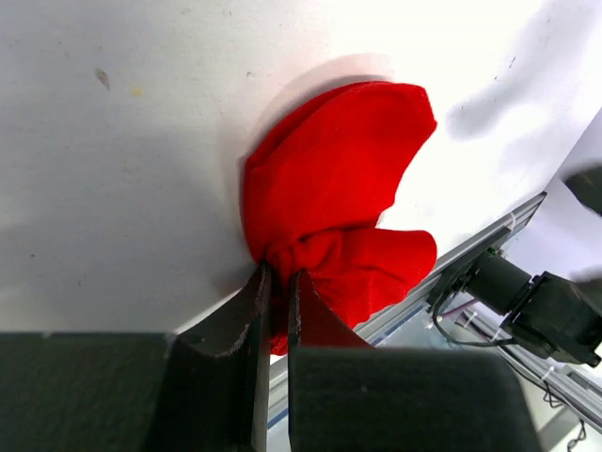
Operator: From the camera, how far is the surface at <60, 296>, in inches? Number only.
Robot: 3.7
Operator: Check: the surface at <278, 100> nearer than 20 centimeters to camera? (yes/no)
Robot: Yes
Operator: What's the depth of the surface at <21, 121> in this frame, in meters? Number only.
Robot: 0.067
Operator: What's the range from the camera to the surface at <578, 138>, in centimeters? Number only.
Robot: 54.6
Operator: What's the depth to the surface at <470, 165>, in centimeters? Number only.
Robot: 26.1
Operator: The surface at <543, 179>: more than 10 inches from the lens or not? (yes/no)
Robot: Yes
